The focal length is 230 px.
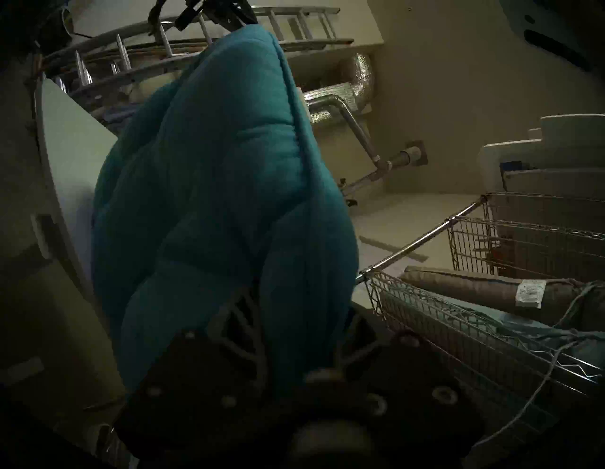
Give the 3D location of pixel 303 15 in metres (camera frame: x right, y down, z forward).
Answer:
(0.036, -1.909, 1.773)

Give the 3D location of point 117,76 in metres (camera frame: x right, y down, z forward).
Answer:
(-1.113, -0.928, 1.141)

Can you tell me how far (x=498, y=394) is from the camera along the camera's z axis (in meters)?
0.345

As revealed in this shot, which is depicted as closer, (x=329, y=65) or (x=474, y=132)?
(x=474, y=132)

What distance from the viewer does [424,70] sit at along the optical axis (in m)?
1.940

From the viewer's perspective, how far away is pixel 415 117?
2.303 metres

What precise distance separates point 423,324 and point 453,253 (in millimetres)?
411

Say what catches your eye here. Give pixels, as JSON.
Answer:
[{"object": "cushion", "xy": [213, 196]}]

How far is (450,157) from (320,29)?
5.827 ft

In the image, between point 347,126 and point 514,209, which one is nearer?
point 514,209

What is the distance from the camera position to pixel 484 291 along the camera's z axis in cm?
45.3

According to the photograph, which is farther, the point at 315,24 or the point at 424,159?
the point at 424,159

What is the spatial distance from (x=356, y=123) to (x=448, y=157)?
0.992 metres

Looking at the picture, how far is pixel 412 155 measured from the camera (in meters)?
2.447

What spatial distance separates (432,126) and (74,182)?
271.6 centimetres

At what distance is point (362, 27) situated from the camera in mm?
2060

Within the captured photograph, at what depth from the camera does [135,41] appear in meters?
1.360

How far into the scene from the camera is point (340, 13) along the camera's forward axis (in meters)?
1.956
